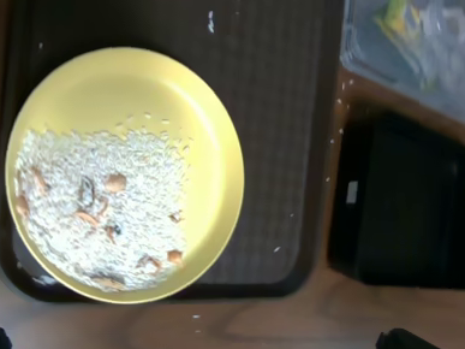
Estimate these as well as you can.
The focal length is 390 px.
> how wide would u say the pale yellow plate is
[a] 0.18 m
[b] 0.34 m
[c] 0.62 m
a
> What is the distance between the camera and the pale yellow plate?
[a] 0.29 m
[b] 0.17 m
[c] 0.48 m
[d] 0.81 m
a
